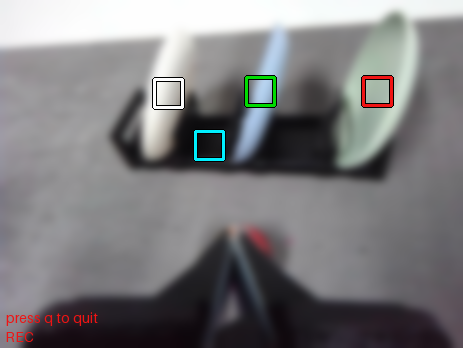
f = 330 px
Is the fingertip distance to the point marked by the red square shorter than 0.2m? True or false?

false

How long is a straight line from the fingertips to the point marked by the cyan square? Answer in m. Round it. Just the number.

0.43

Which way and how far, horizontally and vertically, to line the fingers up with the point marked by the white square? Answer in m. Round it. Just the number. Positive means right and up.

-0.09, +0.02

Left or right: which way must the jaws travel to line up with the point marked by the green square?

right

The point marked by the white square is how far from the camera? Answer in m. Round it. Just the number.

0.41

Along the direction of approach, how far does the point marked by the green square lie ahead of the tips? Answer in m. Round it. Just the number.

0.26

